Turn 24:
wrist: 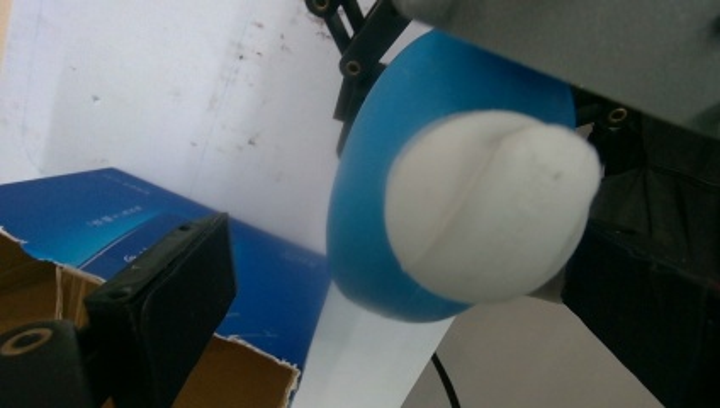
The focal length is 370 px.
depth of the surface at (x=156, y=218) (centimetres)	30
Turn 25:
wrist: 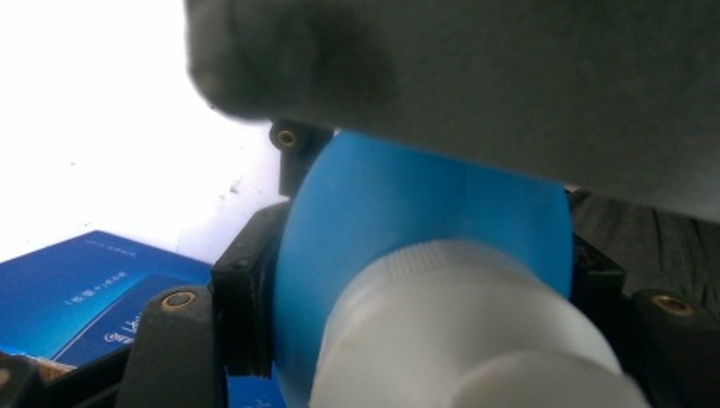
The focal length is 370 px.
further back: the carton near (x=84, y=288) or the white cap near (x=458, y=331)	carton
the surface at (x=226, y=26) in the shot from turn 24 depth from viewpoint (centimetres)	33
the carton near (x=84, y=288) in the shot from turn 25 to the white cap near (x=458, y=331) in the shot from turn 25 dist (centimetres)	31
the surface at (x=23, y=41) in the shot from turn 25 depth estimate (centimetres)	32
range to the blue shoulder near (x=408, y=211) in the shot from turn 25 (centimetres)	8
